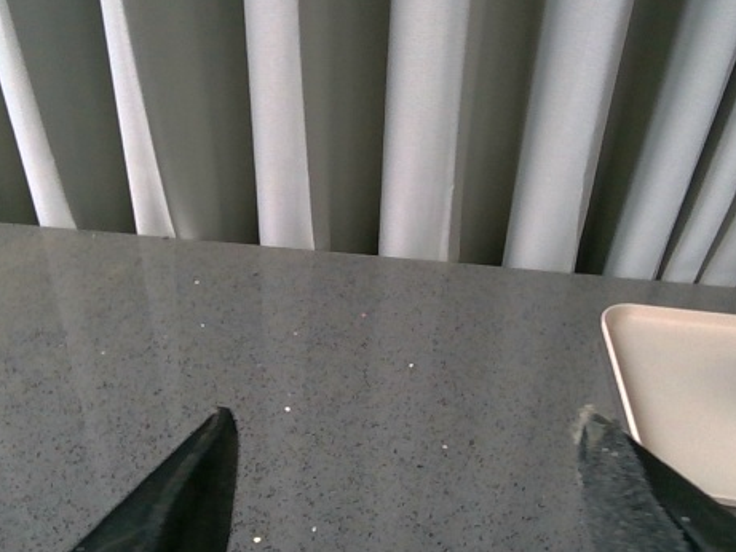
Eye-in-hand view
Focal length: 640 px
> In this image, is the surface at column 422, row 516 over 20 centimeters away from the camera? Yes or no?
Yes
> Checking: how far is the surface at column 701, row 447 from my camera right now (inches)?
Around 17.4 inches
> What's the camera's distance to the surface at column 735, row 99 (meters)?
Around 0.551 meters
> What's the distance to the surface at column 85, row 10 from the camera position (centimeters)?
Around 59.1 centimeters
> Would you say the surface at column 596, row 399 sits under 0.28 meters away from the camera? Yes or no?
No
